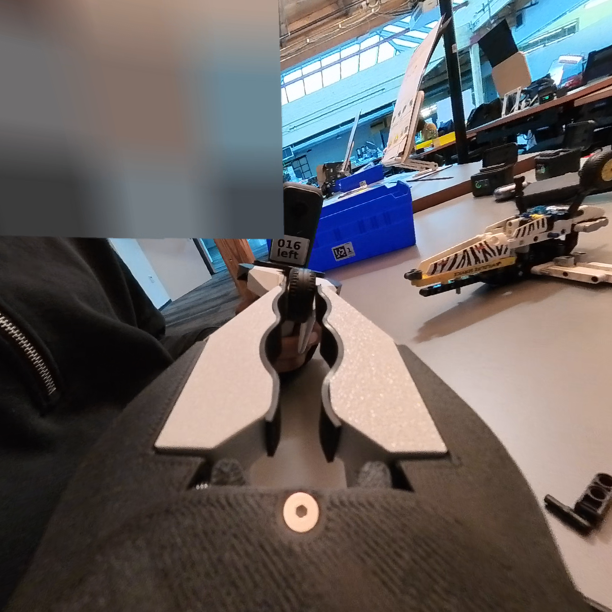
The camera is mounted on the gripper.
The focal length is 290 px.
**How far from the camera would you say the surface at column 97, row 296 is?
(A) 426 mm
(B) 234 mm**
B

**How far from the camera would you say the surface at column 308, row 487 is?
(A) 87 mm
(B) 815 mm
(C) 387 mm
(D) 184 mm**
D

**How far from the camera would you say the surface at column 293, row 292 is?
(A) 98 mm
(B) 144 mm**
B

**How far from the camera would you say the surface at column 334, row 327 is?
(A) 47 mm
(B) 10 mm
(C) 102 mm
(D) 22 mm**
C

